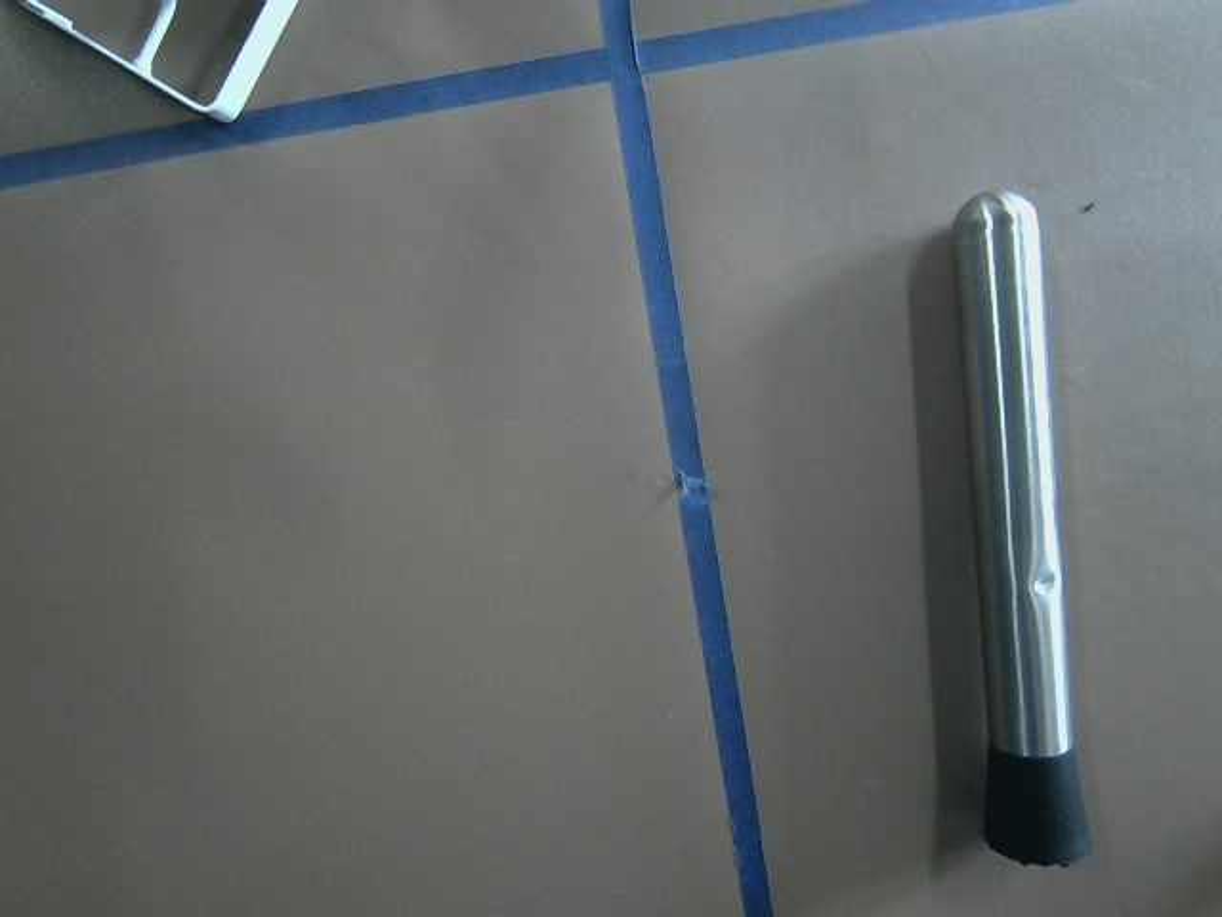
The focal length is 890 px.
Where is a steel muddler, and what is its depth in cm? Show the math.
Position in the image: (1022, 518)
Opposite edges: (985, 193), (1039, 863)
Span in the image = sqrt((1039 - 985)^2 + (863 - 193)^2) = 672 px
True span: about 20.7 cm
Depth = focal length * true span / span in the image = 890 * 20.7 / 672 = 27.4 cm
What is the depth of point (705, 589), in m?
0.29
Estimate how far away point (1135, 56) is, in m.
0.27
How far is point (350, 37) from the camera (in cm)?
27.0
